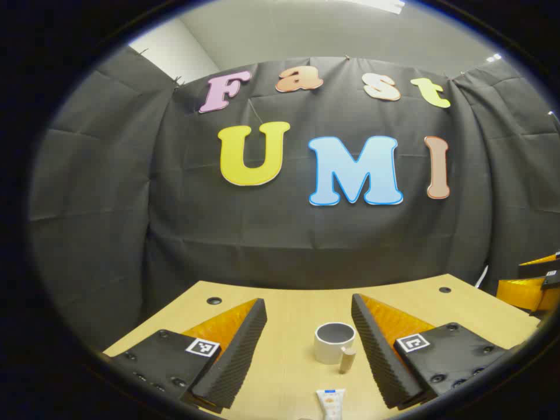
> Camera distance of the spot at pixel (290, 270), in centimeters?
63.0 cm
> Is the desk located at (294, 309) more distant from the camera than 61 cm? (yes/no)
No
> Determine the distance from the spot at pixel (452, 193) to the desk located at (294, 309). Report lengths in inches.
31.1 in
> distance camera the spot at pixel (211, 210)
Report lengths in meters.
0.672 m
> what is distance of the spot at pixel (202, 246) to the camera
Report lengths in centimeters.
67.9 cm
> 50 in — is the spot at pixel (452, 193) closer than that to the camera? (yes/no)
Yes
